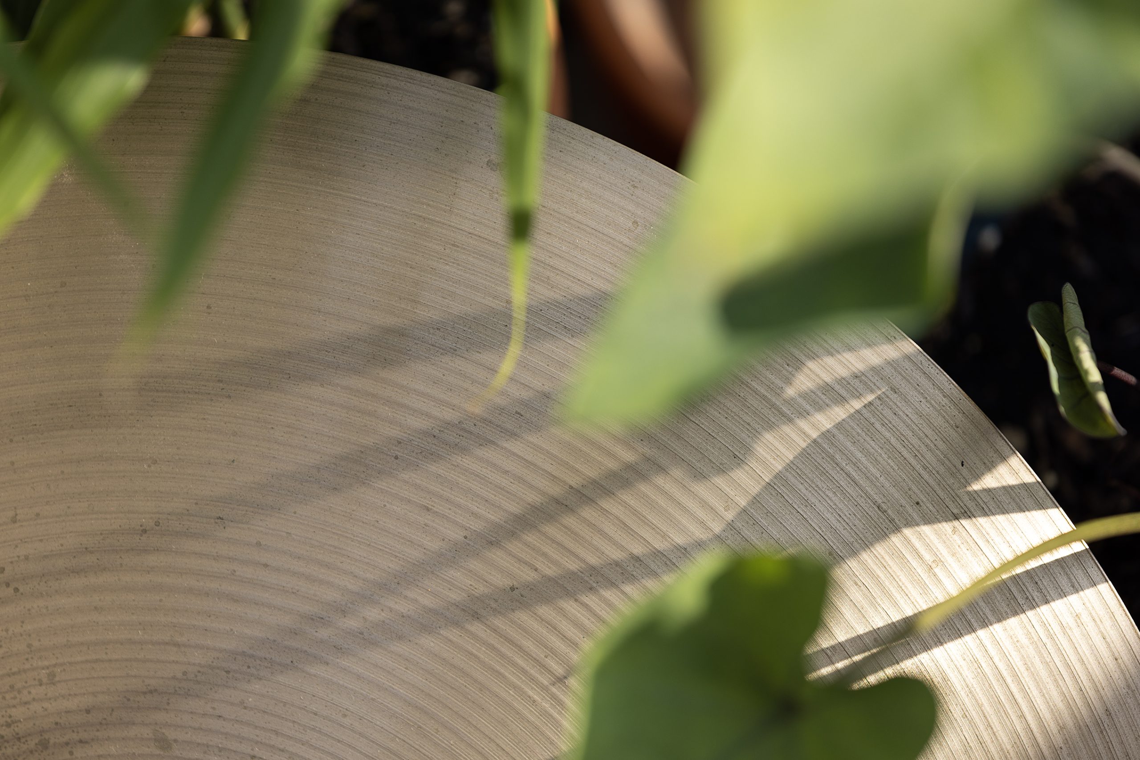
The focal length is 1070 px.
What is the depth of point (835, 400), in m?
0.254
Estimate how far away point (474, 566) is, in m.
0.262
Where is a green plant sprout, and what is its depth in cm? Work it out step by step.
Location: (1073, 366)
Opposite edges: (1049, 301), (1099, 437)
Size in the image = √((1099 − 1049)² + (437 − 301)²) = 145 px
Actual size ≈ 3.5 cm
Distance = focal length × actual size ÷ size in the image = 1070 × 3.5 ÷ 145 = 25.8 cm
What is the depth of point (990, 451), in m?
0.251
